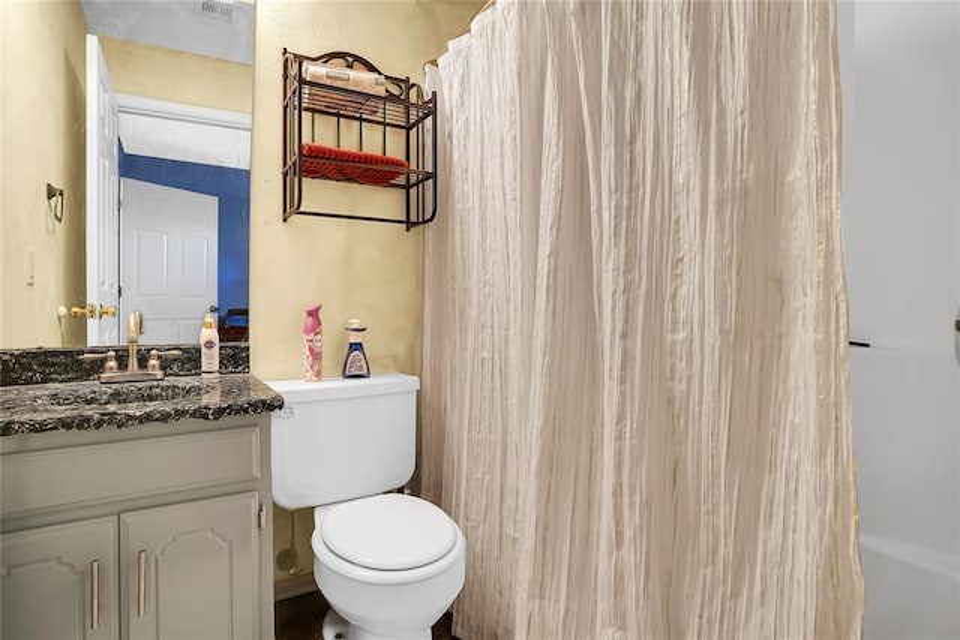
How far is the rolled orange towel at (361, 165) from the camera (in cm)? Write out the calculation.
Edge pixels: (301, 158), (406, 173)
Real size ≈ 35.0 cm
Apparent size = √((406 − 301)² + (173 − 158)²) = 106 px
Focal length ≈ 550 px
Depth = focal length × real size / apparent size = 550 × 35.0 / 106 = 181.6 cm
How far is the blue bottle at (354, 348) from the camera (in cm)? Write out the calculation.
Edge pixels: (355, 318), (355, 378)
Real size ≈ 20.3 cm
Apparent size = 378 − 318 = 60 px
Depth = focal length × real size / apparent size = 550 × 20.3 / 60 = 186.1 cm
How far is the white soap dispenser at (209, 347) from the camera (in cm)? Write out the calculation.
Edge pixels: (209, 311), (209, 375)
Real size ≈ 19.9 cm
Apparent size = 375 − 311 = 64 px
Depth = focal length × real size / apparent size = 550 × 19.9 / 64 = 171.0 cm
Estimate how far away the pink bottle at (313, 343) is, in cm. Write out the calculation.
Edge pixels: (313, 305), (312, 381)
Real size ≈ 25.2 cm
Apparent size = √((313 − 312)² + (381 − 305)²) = 76 px
Depth = focal length × real size / apparent size = 550 × 25.2 / 76 = 182.4 cm
